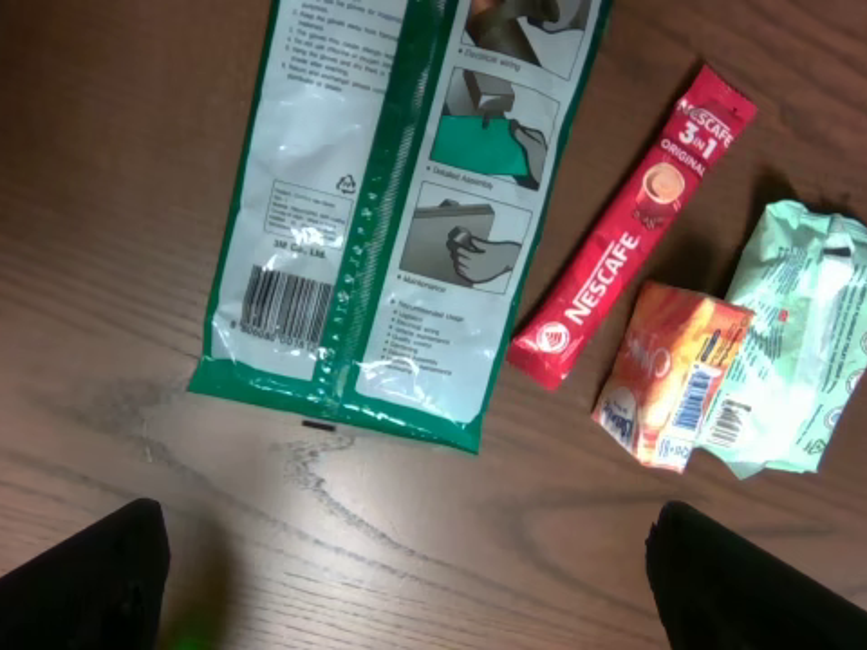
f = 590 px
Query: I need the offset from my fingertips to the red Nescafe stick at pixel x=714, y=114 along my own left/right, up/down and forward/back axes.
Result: 5.4 inches to the right; 1.7 inches up; 7.9 inches forward
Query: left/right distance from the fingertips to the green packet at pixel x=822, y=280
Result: 7.4 inches to the right
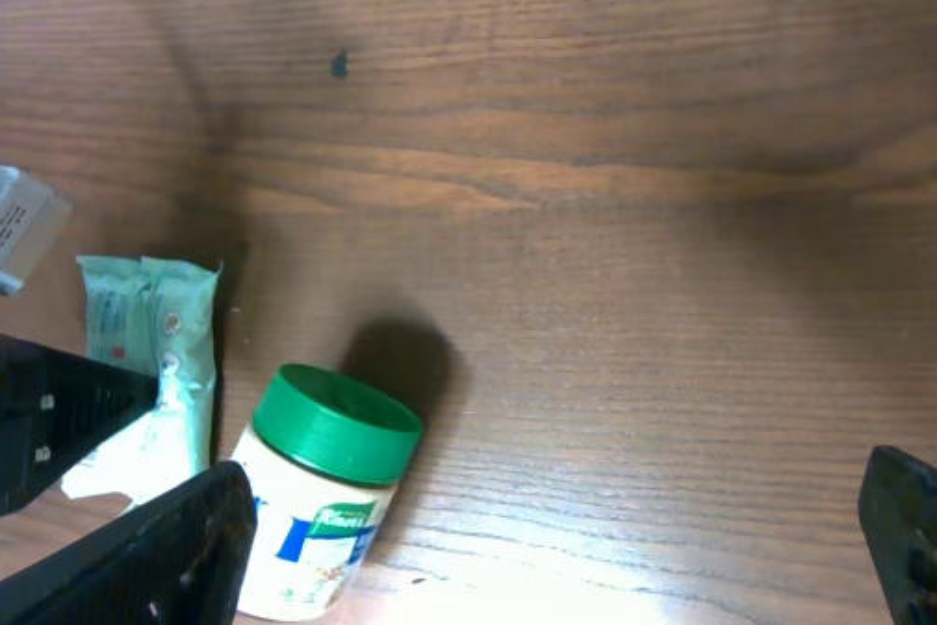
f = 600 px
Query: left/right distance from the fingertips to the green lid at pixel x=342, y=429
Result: 3.0 inches to the left
